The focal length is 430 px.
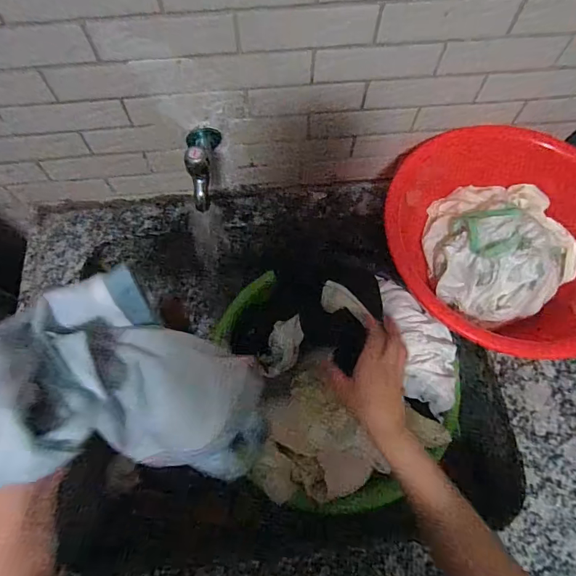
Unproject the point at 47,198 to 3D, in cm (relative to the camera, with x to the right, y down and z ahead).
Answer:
(-39.8, -15.0, 69.3)

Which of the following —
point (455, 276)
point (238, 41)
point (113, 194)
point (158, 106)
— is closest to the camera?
point (238, 41)

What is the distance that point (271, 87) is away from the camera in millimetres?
502

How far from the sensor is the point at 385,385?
0.474m

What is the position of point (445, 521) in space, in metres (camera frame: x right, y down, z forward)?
(0.144, 0.213, 0.406)

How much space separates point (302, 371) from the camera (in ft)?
2.242

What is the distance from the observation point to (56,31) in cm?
41.2

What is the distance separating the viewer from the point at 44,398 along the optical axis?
0.240 meters

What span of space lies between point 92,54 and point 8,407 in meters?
0.378

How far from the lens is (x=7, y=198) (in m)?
0.662

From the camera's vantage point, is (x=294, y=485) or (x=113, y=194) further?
(x=113, y=194)

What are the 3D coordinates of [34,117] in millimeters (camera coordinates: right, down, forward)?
(-315, -213, 513)

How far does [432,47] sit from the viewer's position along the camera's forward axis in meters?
0.471

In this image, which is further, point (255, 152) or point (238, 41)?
point (255, 152)

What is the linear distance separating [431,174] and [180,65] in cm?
39.6

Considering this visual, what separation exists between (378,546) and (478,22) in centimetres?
60.8

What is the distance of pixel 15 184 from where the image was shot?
65.1 centimetres

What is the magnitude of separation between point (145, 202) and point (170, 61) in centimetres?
28.3

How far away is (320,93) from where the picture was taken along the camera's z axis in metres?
0.520

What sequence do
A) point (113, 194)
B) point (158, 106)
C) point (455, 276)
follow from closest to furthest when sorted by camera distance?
point (158, 106) → point (455, 276) → point (113, 194)

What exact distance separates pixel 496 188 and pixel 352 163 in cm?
22.4

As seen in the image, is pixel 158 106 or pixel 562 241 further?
pixel 562 241

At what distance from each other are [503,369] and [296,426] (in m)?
0.308
